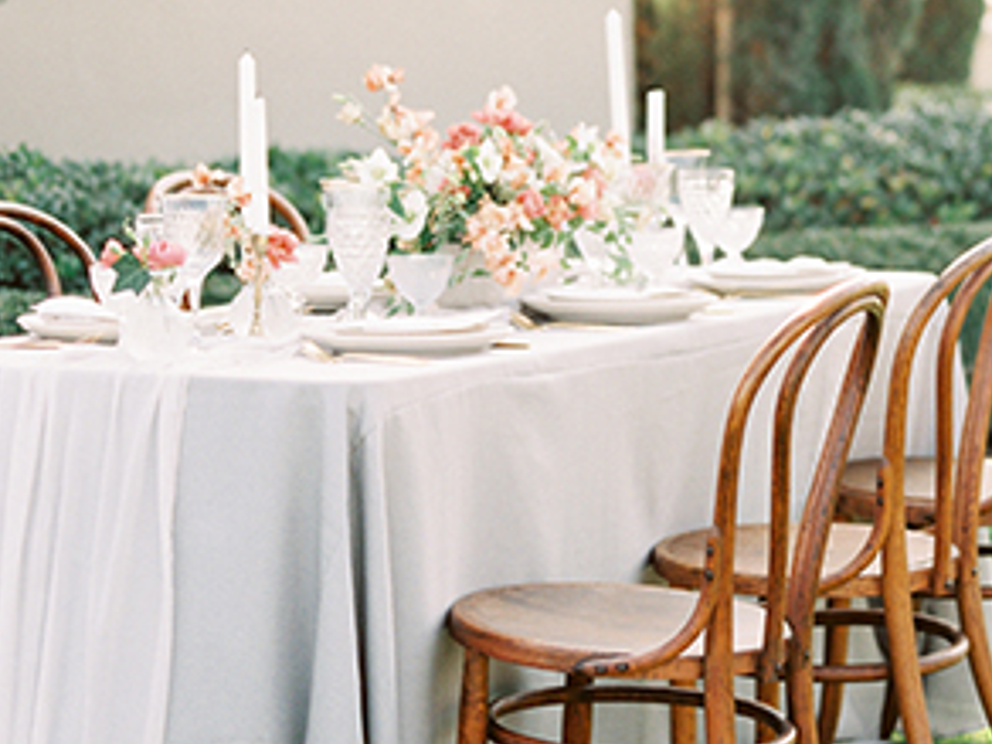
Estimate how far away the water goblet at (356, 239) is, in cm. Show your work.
Edges: (341, 177), (357, 319)
Real size ~ 22.3 cm
Size in the image = sqrt((357 - 341)**2 + (319 - 177)**2) = 143 px
Focal length ~ 2560 px
Distance from the camera = focal length * real size / size in the image = 2560 * 22.3 / 143 = 399.2 cm
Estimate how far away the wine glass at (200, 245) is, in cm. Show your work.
Edges: (190, 188), (197, 309)
Real size ~ 17.9 cm
Size in the image = sqrt((197 - 190)**2 + (309 - 188)**2) = 121 px
Distance from the camera = focal length * real size / size in the image = 2560 * 17.9 / 121 = 378.7 cm
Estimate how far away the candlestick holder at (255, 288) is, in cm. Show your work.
Edges: (255, 228), (255, 339)
Real size ~ 16.6 cm
Size in the image = 339 - 228 = 111 px
Distance from the camera = focal length * real size / size in the image = 2560 * 16.6 / 111 = 382.8 cm
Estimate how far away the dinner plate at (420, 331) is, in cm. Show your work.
Edges: (309, 340), (510, 329)
Real size ~ 30.4 cm
Size in the image = sqrt((510 - 309)**2 + (340 - 329)**2) = 201 px
Distance from the camera = focal length * real size / size in the image = 2560 * 30.4 / 201 = 387.2 cm
